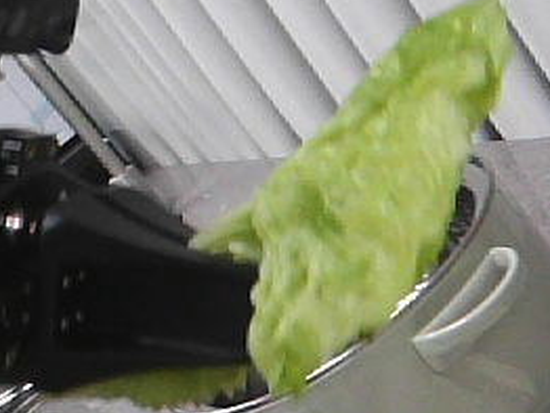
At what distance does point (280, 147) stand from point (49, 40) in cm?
110.6

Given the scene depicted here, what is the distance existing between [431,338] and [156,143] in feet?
4.415

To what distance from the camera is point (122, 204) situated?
317 mm

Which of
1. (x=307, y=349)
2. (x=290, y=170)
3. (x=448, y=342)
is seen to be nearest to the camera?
(x=307, y=349)

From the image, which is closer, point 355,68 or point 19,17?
point 19,17

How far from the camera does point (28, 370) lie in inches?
11.77

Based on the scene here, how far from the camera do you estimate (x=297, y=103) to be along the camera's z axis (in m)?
1.317

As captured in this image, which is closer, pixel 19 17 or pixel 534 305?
pixel 19 17

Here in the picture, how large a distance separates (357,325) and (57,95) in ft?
5.259

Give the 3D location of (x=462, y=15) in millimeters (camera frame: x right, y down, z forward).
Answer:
(55, -56, 305)

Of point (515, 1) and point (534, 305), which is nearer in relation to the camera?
point (534, 305)

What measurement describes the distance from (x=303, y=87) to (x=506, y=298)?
0.807 meters

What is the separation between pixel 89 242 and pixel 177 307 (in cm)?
3.1

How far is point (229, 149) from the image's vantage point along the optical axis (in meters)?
1.590

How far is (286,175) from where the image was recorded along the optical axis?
0.305 meters

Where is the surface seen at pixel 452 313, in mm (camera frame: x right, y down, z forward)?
(89, 54, 518)

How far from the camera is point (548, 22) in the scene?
0.825 meters

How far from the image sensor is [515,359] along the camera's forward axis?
0.536 m

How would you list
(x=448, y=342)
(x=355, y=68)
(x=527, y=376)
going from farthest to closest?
(x=355, y=68)
(x=527, y=376)
(x=448, y=342)

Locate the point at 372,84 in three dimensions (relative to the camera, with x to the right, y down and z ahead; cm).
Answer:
(2.9, -3.6, 31.0)

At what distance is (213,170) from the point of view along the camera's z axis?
1616 millimetres

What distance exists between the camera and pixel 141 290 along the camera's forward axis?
300 mm

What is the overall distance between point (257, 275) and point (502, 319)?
26.9 cm
